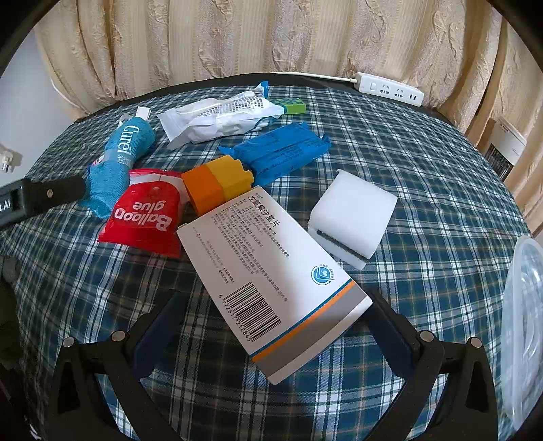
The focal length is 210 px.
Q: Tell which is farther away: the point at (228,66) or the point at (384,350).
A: the point at (228,66)
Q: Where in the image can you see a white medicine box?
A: (272,282)
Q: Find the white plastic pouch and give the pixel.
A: (217,115)
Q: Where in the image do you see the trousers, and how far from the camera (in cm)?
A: not in view
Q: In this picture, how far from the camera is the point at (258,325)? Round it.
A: 9 centimeters
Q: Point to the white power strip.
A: (390,89)
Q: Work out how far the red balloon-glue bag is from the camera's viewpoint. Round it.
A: 12 centimeters
